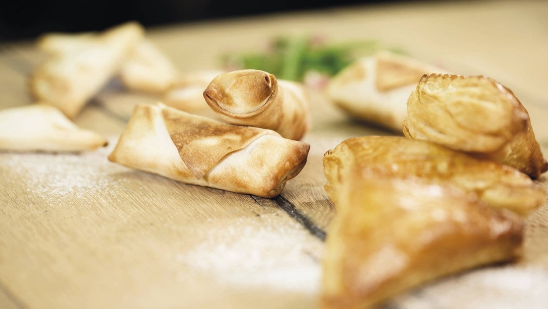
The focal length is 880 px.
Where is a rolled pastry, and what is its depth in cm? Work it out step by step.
Location: (208, 151)
Edge pixels: (120, 137), (301, 168)
Apparent span = √((301 − 120)² + (168 − 137)²) = 184 px
Real span ≈ 9.2 cm
Depth = focal length × real span / apparent span = 880 × 9.2 / 184 = 44.0 cm
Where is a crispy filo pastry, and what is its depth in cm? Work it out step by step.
Location: (433, 171)
Edge pixels: (326, 152), (543, 192)
Apparent span = √((543 − 326)² + (192 − 152)²) = 221 px
Real span ≈ 9.8 cm
Depth = focal length × real span / apparent span = 880 × 9.8 / 221 = 39.0 cm
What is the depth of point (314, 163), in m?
0.50
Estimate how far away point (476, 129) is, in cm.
38.5
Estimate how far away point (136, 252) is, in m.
0.39
